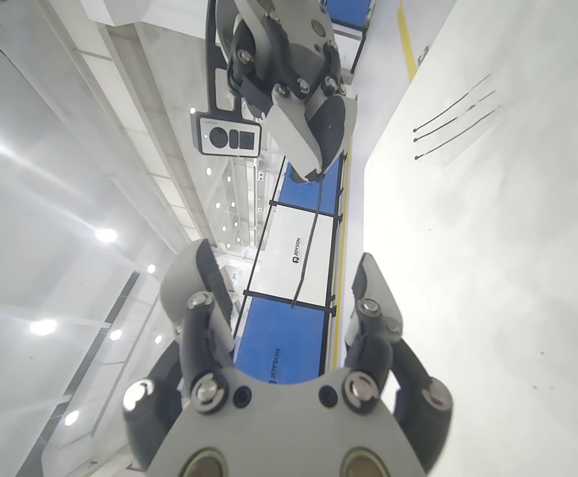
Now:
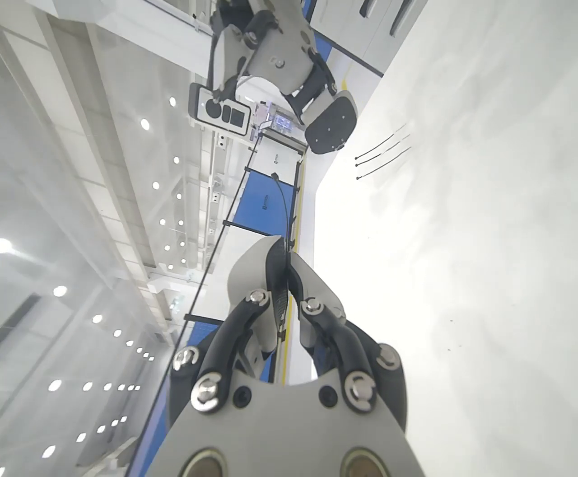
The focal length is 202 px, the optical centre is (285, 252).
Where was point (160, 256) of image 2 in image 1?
[219, 237]
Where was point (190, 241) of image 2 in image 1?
[242, 221]
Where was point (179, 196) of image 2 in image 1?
[228, 179]
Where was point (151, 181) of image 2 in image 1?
[204, 168]
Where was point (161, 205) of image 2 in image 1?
[215, 189]
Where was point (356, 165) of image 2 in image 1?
[414, 140]
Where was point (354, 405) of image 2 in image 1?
on the gripper
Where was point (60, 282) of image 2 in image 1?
[150, 261]
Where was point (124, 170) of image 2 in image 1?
[182, 161]
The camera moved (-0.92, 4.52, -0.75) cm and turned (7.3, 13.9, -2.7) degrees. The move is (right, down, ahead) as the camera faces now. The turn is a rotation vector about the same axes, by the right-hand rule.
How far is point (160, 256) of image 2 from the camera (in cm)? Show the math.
In image 1: (219, 237)
Lens distortion: small
With the camera's turn undone = (219, 237) rotated by (-7.3, -13.9, 2.7) degrees = (159, 258)
Parallax in y = 258 − 256 = 2 px, too small to triangulate
Depth by eye ≈ 595.8 cm
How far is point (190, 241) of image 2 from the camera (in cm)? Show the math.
In image 1: (242, 221)
Lens distortion: small
With the camera's turn undone = (242, 221) rotated by (-7.3, -13.9, 2.7) degrees = (189, 242)
Parallax in x = 189 − 190 = -1 px, too small to triangulate
Depth by eye ≈ 616.8 cm
